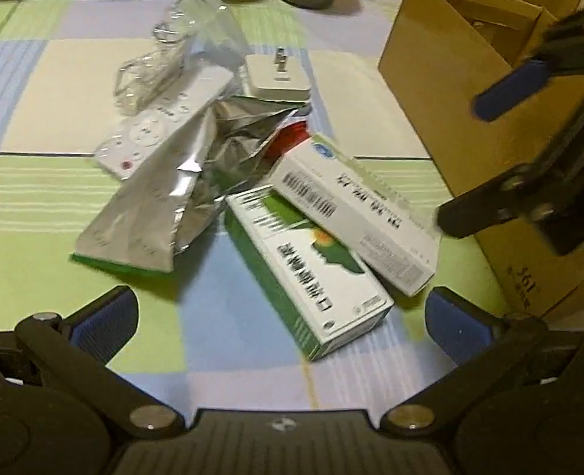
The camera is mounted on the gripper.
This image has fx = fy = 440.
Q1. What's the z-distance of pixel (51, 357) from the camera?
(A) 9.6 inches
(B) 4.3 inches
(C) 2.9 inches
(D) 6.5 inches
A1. C

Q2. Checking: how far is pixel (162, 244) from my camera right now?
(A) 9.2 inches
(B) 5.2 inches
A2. A

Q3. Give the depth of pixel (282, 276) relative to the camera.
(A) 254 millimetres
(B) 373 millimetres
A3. A

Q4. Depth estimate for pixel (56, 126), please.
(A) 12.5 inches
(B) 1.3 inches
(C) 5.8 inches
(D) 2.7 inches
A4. A

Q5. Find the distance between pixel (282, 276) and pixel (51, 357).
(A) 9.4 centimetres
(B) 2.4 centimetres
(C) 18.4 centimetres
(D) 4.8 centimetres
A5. C

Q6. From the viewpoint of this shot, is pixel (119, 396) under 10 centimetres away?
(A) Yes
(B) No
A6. A

